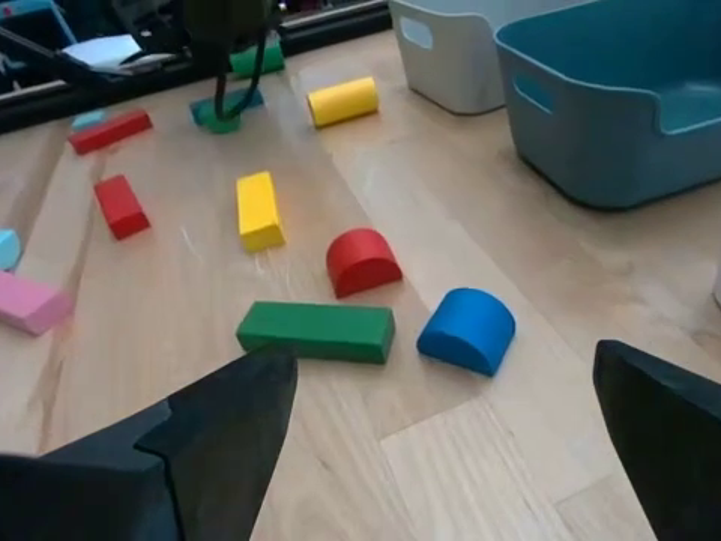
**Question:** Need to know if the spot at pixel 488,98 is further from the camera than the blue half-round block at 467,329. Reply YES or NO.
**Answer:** YES

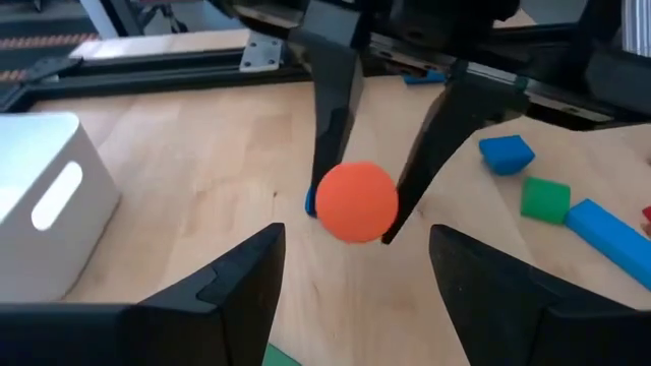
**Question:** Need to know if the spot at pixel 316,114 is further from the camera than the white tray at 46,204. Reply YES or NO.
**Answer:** NO

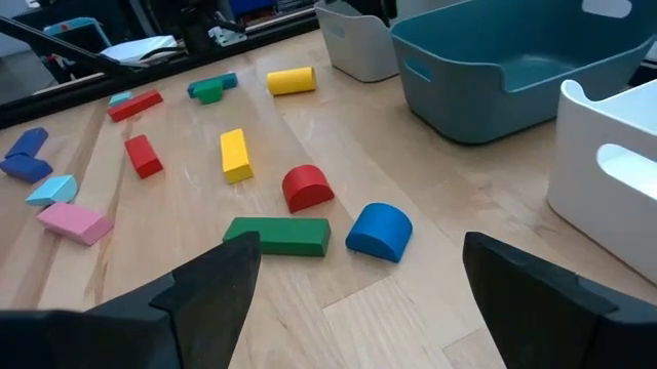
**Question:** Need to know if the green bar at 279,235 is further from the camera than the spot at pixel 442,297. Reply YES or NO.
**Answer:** YES

